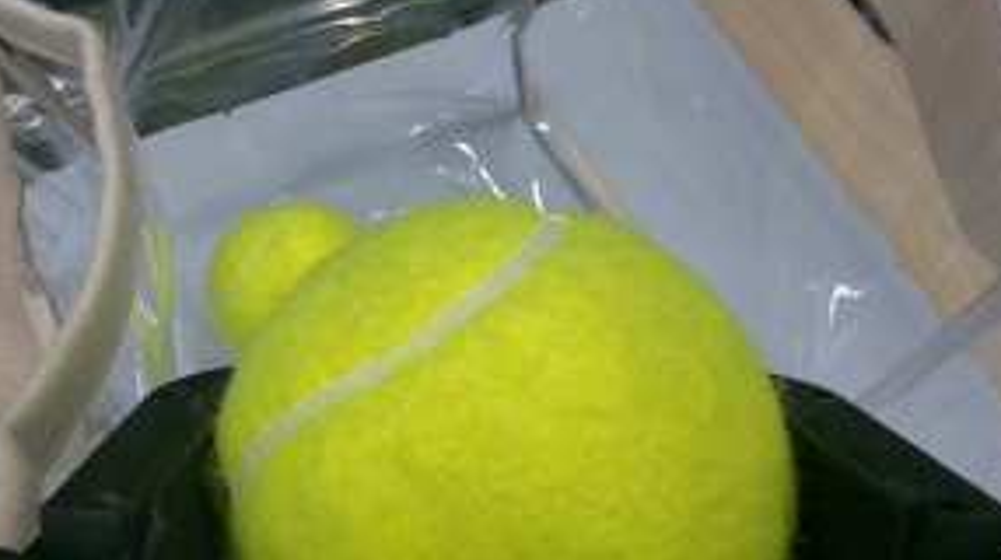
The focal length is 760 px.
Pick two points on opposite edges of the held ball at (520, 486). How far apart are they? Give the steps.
Real size ~ 5.9 cm
Edges: (230, 532), (790, 444)
Size in pixels = sqrt((790 - 230)**2 + (532 - 444)**2) = 567 px
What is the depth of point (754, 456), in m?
0.075
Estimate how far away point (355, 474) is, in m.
0.069
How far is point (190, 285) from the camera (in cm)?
32.7
